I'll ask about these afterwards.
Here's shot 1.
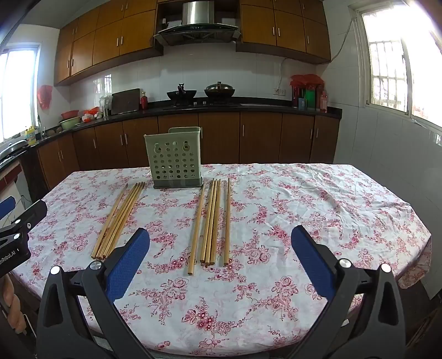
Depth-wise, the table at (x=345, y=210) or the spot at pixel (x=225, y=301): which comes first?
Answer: The spot at pixel (x=225, y=301)
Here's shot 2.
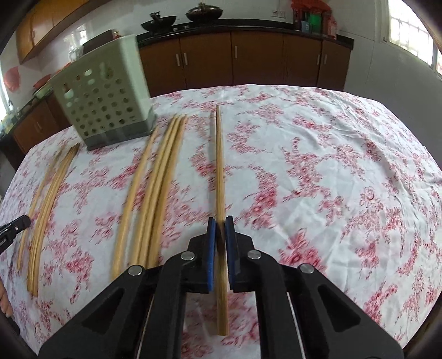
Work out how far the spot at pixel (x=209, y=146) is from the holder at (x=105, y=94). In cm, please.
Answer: About 15.6 cm
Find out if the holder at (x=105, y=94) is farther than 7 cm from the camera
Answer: Yes
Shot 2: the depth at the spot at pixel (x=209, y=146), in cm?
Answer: About 19.8 cm
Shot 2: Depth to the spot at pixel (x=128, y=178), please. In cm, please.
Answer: About 17.4 cm
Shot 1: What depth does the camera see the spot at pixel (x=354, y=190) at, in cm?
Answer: About 41.9 cm
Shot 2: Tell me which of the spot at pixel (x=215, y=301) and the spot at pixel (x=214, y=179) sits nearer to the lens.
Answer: The spot at pixel (x=215, y=301)
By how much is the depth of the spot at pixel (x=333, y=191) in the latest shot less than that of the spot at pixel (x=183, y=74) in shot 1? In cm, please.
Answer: 163.0 cm
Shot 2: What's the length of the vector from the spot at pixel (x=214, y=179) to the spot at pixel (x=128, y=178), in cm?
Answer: About 9.9 cm
